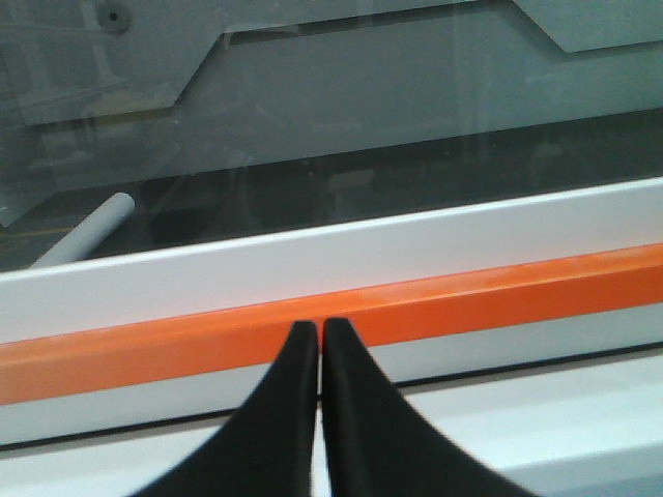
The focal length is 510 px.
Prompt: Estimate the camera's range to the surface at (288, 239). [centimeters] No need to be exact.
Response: roughly 27 centimeters

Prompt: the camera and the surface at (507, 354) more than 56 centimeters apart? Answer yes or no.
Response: no

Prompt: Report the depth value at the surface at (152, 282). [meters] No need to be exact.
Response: roughly 0.27 meters

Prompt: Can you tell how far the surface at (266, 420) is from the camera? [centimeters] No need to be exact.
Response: roughly 8 centimeters

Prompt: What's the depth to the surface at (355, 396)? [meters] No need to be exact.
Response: roughly 0.08 meters

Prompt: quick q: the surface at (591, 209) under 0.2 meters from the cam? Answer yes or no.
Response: no

